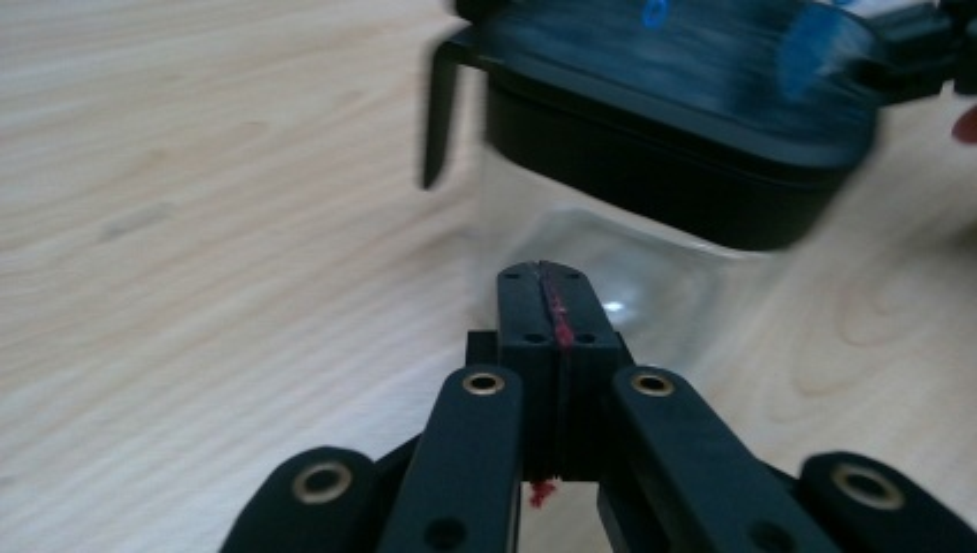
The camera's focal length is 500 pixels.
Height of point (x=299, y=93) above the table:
0 centimeters
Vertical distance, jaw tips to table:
4 centimeters
